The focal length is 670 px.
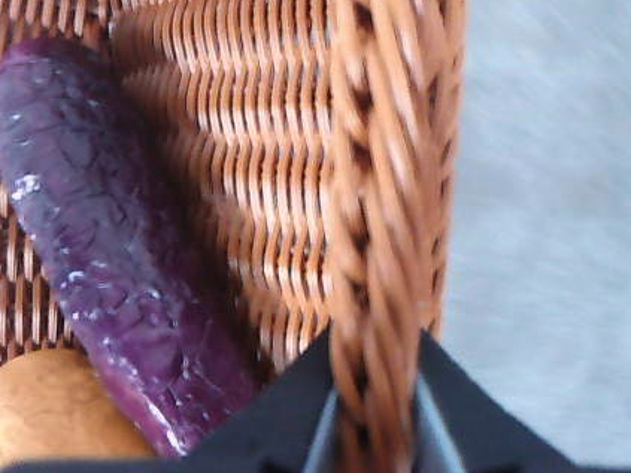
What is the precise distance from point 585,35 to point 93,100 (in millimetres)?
151

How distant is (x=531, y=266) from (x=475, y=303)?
24 millimetres

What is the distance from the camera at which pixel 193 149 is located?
200 mm

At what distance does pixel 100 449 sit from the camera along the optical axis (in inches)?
6.87

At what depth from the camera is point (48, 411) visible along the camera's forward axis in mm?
184

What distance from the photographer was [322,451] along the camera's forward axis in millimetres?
89

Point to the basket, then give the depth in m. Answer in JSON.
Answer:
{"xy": [378, 146], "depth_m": 0.100}

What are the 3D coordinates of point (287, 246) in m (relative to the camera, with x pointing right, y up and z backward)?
(-0.007, -0.003, -0.177)

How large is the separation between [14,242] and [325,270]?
109 millimetres

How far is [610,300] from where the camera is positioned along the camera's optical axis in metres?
0.206

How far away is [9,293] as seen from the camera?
22.5 cm

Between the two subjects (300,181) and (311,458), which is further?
(300,181)

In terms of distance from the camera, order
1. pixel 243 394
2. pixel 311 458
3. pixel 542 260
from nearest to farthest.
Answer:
pixel 311 458
pixel 243 394
pixel 542 260

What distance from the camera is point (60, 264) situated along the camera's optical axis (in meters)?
0.175

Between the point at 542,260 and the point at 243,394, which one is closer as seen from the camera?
the point at 243,394

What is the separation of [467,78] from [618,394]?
115 millimetres

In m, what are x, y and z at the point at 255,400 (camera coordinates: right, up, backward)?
(-0.008, -0.023, -0.096)

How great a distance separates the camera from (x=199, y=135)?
19.7 centimetres
